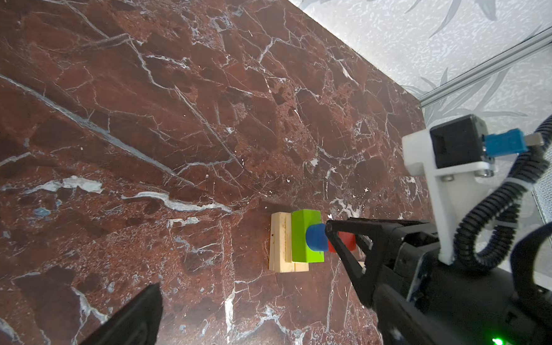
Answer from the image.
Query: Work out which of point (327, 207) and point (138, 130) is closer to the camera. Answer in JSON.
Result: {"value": "point (138, 130)"}
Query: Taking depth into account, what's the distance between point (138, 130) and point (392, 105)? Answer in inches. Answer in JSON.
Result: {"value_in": 27.4}
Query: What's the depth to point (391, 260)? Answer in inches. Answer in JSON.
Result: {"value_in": 6.1}
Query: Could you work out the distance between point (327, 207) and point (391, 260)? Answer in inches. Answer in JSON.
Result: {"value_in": 9.6}
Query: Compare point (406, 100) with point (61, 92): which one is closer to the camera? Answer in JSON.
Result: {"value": "point (61, 92)"}
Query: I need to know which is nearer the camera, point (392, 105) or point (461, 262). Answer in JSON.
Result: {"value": "point (461, 262)"}
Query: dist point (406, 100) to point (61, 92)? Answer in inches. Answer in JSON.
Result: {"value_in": 34.5}
